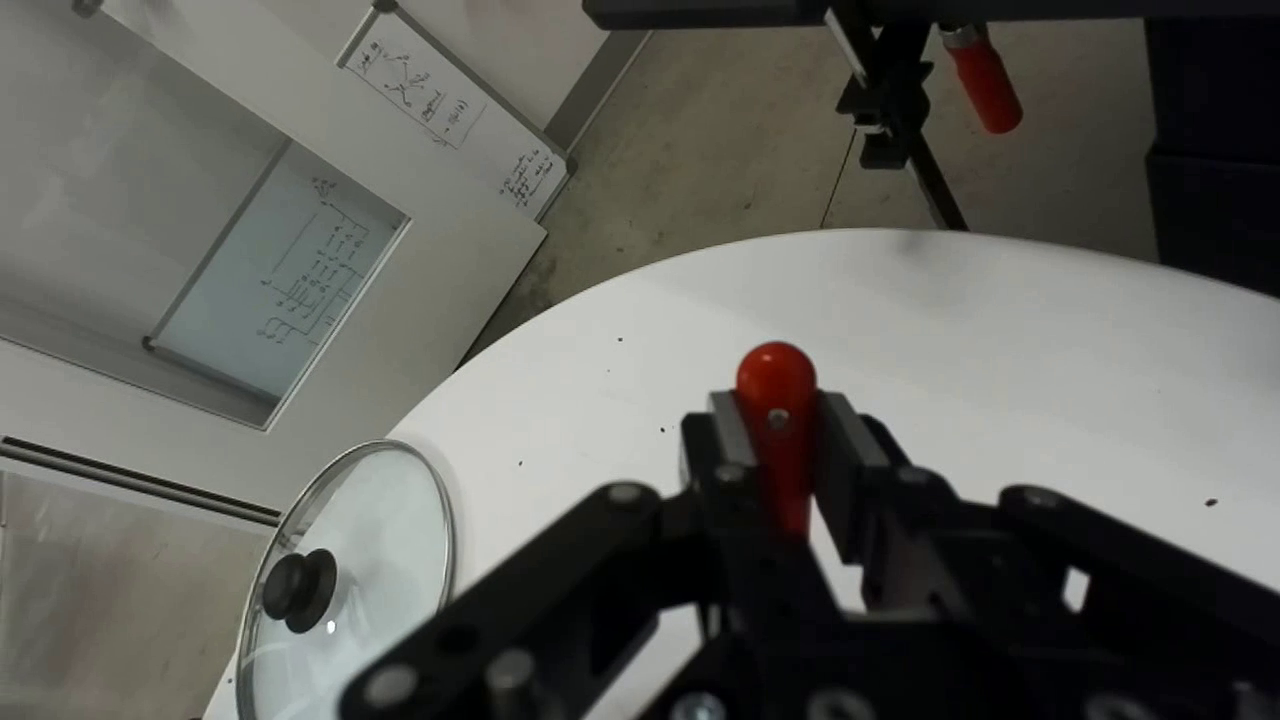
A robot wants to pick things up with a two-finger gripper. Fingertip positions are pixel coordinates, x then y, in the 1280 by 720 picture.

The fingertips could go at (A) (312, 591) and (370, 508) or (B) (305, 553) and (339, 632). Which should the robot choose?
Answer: B

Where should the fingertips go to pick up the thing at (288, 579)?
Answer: [[302, 650], [339, 538]]

